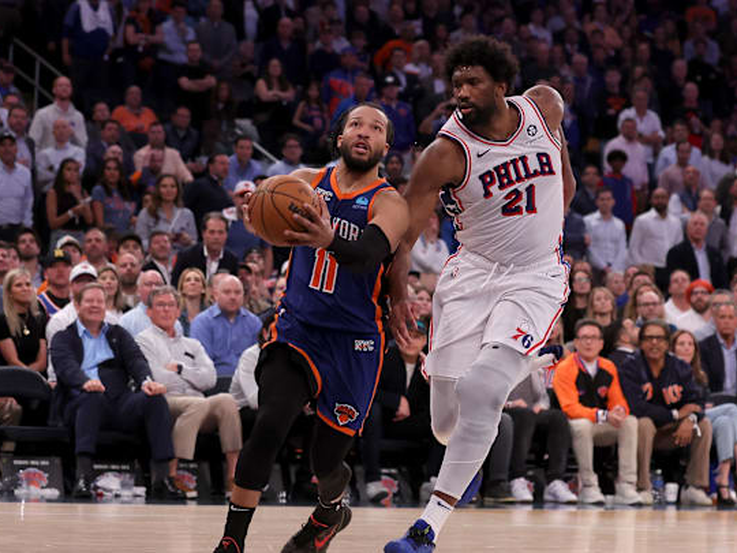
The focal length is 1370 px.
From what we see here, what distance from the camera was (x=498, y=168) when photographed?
6.08 meters

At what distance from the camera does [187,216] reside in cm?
1423

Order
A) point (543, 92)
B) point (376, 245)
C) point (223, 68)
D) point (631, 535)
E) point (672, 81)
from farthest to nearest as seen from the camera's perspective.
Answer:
point (672, 81) → point (223, 68) → point (631, 535) → point (543, 92) → point (376, 245)

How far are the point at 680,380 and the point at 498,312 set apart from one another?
268 inches

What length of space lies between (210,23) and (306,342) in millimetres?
12627

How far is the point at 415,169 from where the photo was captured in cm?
606

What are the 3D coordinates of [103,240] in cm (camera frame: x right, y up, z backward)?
(-247, 33, -1272)

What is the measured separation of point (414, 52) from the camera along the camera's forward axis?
18.7 m

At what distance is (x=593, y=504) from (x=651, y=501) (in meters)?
0.67

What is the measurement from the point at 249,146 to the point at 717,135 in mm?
7231

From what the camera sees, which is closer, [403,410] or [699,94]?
[403,410]

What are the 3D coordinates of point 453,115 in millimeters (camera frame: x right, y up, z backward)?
(392, 740, -6287)

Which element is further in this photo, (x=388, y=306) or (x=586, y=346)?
(x=586, y=346)

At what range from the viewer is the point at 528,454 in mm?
12287

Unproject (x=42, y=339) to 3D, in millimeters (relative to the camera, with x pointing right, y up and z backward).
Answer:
(-2679, -517, -11255)

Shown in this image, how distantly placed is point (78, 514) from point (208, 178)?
6918 millimetres

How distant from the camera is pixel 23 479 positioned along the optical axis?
10.5 meters

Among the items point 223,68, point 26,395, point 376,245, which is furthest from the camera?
point 223,68

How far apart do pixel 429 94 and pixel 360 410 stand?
12379 millimetres

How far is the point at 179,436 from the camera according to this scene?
35.3 feet

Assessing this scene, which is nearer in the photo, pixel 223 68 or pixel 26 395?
pixel 26 395

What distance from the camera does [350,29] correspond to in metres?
19.5

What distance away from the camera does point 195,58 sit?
676 inches
